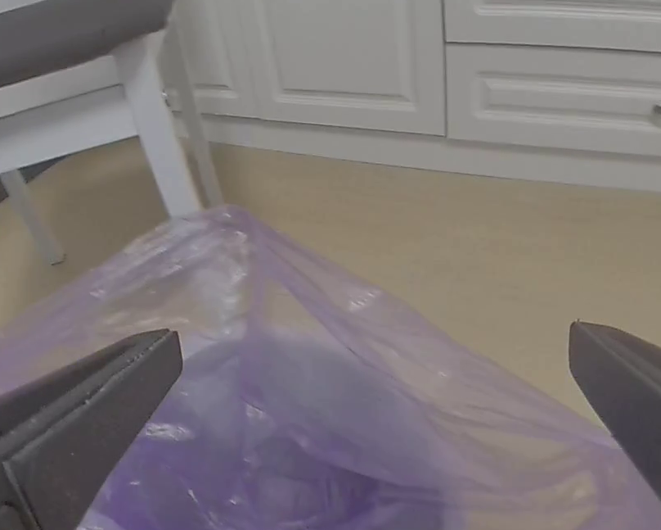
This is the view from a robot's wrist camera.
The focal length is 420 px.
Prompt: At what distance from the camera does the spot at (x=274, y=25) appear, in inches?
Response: 27.2 in, roughly.

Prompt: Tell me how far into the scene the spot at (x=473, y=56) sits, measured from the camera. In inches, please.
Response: Roughly 23.0 in.

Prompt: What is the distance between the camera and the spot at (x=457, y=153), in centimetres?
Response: Somewhere near 74.7 cm.

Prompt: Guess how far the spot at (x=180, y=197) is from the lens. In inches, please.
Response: 13.1 in.

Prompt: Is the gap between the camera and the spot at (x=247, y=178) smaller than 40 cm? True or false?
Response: false

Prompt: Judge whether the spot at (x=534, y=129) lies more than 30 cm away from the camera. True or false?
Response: true

